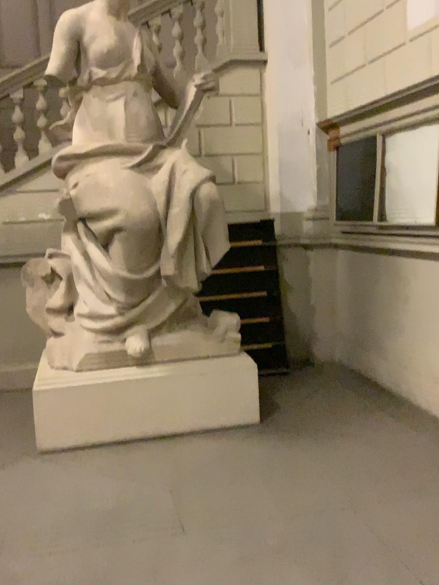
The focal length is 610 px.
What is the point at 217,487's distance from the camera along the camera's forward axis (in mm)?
3650

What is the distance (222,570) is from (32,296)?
2822 mm

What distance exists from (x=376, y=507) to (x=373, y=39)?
141 inches

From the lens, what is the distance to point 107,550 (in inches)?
118

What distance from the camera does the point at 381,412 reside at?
485 cm

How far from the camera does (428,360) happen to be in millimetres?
4604

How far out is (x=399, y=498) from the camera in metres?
3.41

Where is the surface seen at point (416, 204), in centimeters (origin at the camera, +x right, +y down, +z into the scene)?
(148, -66, 462)

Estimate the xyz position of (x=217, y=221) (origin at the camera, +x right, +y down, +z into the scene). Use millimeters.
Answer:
(-15, -488, 4217)

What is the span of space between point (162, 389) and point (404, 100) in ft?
9.00

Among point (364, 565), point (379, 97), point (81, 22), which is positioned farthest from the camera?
point (379, 97)

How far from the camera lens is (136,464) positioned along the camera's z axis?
13.3 feet

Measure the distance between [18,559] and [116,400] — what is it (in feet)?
4.76

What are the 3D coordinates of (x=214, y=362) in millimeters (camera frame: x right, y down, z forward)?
(-37, 511, 4488)

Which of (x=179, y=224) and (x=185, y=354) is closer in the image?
(x=179, y=224)

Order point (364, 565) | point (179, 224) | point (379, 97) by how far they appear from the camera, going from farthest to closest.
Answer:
point (379, 97) > point (179, 224) > point (364, 565)

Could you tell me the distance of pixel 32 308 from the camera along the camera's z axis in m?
4.88

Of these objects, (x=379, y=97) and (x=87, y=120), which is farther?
(x=379, y=97)

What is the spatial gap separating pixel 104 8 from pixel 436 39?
2341mm

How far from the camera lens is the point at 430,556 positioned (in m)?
2.85

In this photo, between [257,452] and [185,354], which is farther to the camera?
[185,354]

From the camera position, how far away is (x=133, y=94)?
14.5ft

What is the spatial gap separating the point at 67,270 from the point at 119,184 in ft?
2.99
